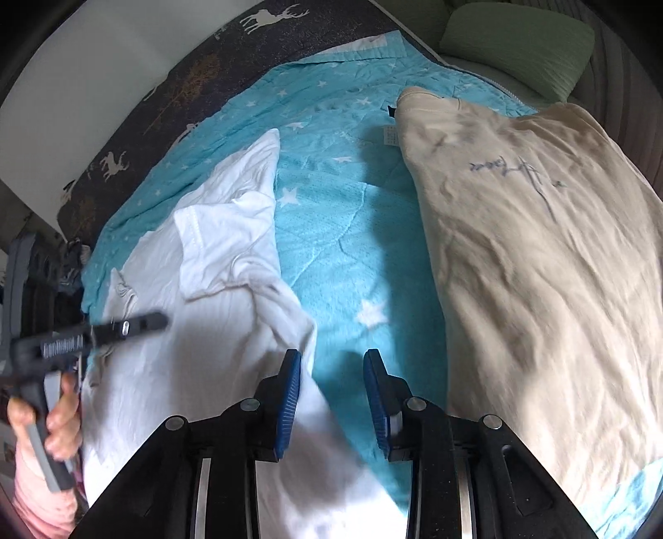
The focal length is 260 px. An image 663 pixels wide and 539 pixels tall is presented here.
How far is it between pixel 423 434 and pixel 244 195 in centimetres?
22.3

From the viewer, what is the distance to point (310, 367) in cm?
13.4

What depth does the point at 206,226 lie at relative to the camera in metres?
0.20

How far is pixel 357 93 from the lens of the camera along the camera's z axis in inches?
16.39

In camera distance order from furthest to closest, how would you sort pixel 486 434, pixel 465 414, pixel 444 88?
pixel 444 88 > pixel 465 414 > pixel 486 434

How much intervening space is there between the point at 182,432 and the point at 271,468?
2.59 inches

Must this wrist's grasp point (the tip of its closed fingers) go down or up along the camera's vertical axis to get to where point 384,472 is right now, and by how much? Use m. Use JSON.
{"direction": "down", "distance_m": 0.056}

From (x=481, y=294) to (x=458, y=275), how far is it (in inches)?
0.68

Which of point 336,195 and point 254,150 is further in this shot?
point 254,150

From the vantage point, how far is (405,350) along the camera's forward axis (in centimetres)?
13.0

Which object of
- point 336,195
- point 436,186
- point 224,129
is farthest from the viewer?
point 224,129

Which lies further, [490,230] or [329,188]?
[329,188]

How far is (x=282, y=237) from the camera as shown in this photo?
0.676ft

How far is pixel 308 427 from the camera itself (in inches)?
4.39

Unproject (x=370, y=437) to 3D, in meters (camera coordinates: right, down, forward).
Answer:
(0.018, 0.075, 0.116)

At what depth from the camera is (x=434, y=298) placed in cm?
13.6

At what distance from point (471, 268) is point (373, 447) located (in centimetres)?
10.7

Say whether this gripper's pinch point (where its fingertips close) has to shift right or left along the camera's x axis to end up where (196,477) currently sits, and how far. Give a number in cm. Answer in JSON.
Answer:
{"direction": "left", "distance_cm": 4.4}

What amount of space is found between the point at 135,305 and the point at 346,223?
0.972 feet

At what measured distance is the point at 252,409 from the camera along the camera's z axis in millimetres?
76

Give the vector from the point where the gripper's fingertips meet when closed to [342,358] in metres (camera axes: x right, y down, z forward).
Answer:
(0.002, 0.001, 0.011)

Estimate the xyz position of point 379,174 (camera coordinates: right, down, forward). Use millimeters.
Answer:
(39, -105, 210)

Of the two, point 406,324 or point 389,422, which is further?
point 406,324

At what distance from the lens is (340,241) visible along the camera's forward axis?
0.18 meters

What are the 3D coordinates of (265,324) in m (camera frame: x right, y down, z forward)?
(-0.044, 0.021, 0.154)

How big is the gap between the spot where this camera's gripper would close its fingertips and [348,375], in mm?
13

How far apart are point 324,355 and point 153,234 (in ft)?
1.31
